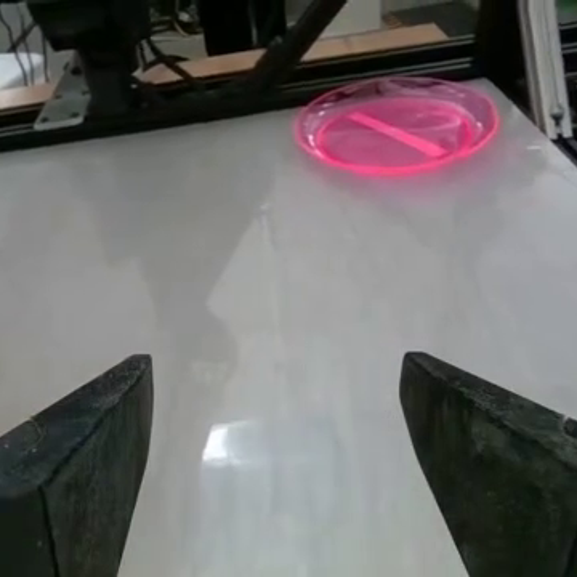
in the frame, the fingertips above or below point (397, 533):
Above.
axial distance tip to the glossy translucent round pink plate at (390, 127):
35 centimetres.
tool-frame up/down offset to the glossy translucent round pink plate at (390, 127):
Up by 4 centimetres.
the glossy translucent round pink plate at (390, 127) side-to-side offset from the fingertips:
Right by 12 centimetres.
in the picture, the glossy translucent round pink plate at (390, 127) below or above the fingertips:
Above.
